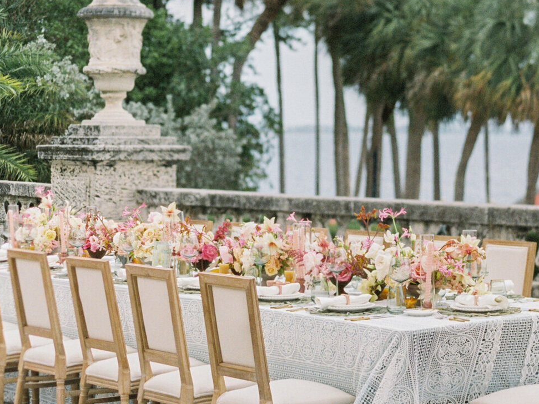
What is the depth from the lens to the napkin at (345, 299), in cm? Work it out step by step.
Edge pixels: (315, 302), (370, 298)
Actual span across the view ≈ 27.0 cm
Apparent span = √((370 - 315)² + (302 - 298)²) = 55 px
Focal length ≈ 1310 px
Distance from the camera = focal length · actual span / apparent span = 1310 · 27.0 / 55 = 643.1 cm
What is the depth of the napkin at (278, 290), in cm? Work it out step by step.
Edge pixels: (256, 291), (299, 290)
Actual span across the view ≈ 22.4 cm
Apparent span = √((299 - 256)² + (291 - 290)²) = 43 px
Distance from the camera = focal length · actual span / apparent span = 1310 · 22.4 / 43 = 682.4 cm
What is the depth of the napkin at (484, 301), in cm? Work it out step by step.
Edge pixels: (453, 302), (509, 302)
Actual span across the view ≈ 27.3 cm
Apparent span = 509 - 453 = 56 px
Distance from the camera = focal length · actual span / apparent span = 1310 · 27.3 / 56 = 638.6 cm
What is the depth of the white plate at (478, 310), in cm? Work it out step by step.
Edge pixels: (446, 308), (521, 310)
Actual span across the view ≈ 36.3 cm
Apparent span = √((521 - 446)² + (310 - 308)²) = 75 px
Distance from the camera = focal length · actual span / apparent span = 1310 · 36.3 / 75 = 634.0 cm
